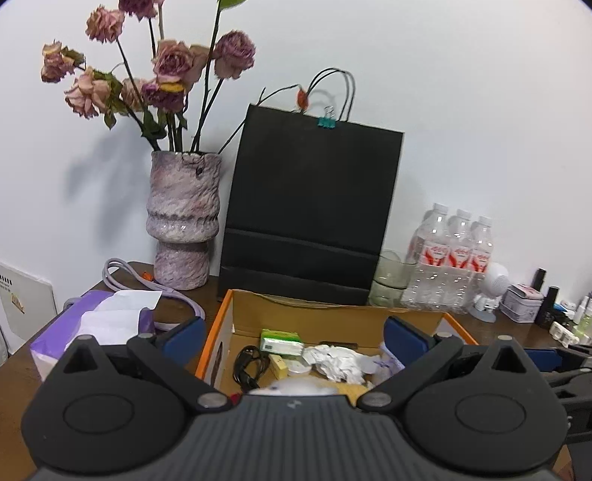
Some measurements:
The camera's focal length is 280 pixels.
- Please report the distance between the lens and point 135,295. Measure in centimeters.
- Its depth is about 28.2 centimeters.
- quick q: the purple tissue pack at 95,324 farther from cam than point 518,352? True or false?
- true
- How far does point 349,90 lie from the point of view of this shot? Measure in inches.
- Point 349,90 sits about 19.0 inches away.
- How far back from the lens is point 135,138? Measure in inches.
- I'd say 20.1 inches.
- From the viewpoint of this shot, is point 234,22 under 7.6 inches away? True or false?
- false
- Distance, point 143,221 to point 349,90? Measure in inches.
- Estimated: 19.9 inches.
